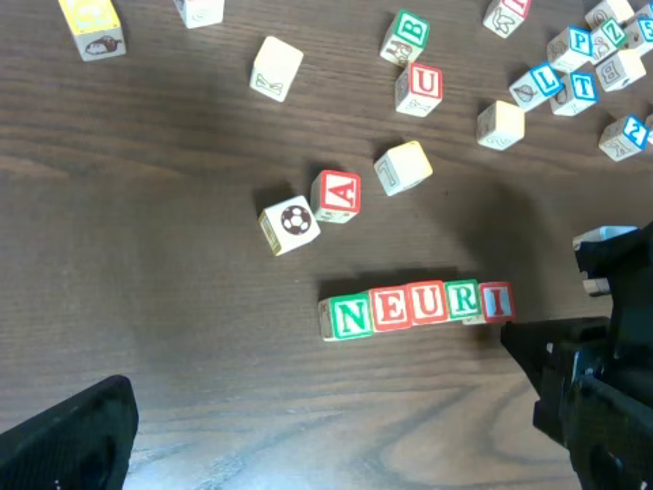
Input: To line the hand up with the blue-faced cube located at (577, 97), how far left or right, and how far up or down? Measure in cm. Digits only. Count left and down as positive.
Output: [-22.4, -1.5]
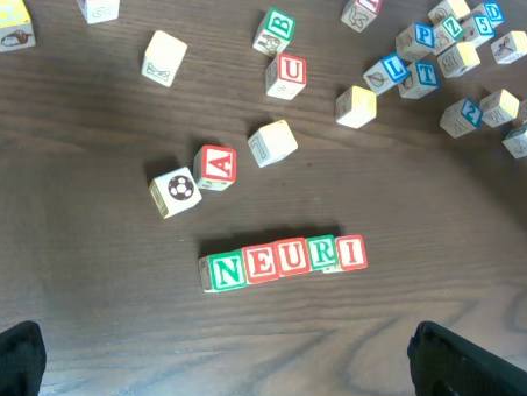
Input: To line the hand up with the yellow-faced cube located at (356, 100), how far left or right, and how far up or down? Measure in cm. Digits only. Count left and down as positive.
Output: [-13.5, -0.3]
